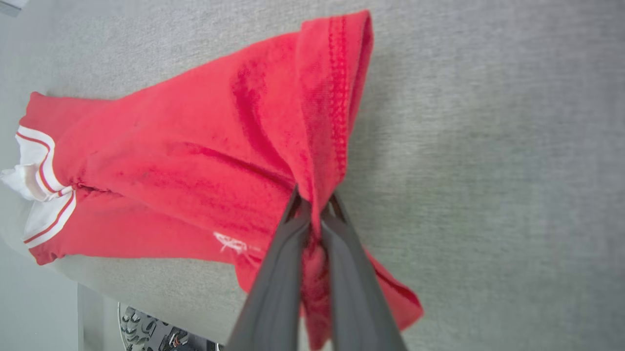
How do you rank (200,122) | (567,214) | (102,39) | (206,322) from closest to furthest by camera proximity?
(567,214) < (200,122) < (206,322) < (102,39)

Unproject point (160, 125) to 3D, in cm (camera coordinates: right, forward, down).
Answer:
(-9.6, 15.1, -3.1)

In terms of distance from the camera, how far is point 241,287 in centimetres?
15.7

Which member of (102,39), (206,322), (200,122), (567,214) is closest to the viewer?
(567,214)

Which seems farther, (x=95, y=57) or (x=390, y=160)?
(x=95, y=57)

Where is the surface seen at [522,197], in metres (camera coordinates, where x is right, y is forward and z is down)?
(0.096, 0.106, 0.011)

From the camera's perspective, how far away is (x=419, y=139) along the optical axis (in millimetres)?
121

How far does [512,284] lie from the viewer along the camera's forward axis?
0.352 feet

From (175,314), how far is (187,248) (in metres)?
0.067

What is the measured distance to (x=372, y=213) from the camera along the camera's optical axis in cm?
13.1

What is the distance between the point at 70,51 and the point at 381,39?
354 mm

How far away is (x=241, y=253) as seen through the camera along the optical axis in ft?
0.503

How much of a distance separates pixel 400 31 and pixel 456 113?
52mm

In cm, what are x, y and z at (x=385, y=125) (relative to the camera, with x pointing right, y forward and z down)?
(4.0, 12.7, -2.6)

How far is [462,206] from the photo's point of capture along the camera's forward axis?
115 millimetres

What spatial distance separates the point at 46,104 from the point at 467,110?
41.4cm

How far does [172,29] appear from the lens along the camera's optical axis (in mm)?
190

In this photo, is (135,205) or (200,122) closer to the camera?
(200,122)

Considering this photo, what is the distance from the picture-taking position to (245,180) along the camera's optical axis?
0.141m

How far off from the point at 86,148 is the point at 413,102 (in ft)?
0.880

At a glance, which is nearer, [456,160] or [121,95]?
[456,160]

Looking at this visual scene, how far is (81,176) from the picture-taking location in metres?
0.212

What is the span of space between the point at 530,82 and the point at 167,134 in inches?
7.71
